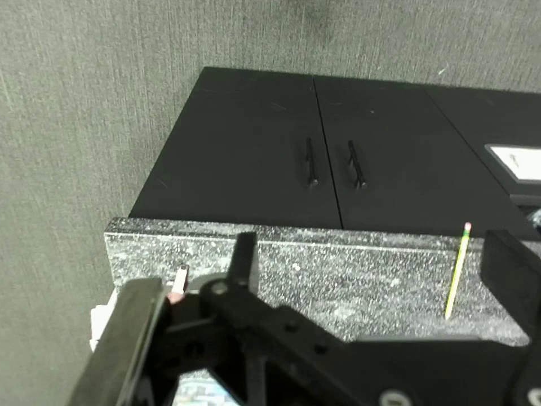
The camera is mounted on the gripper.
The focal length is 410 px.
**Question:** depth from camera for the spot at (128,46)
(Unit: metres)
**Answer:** I'd estimate 1.21 m.

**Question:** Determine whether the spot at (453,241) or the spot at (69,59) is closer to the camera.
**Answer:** The spot at (453,241) sits closer.

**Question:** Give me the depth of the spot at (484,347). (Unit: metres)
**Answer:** 0.09 m, roughly.

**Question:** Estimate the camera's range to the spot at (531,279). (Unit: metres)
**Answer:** 0.12 m or so.

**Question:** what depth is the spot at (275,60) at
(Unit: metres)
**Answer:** Approximately 1.22 m.

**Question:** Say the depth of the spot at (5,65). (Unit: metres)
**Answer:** Roughly 1.25 m from the viewpoint.

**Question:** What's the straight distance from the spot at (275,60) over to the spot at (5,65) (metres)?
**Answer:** Roughly 0.78 m in a straight line.

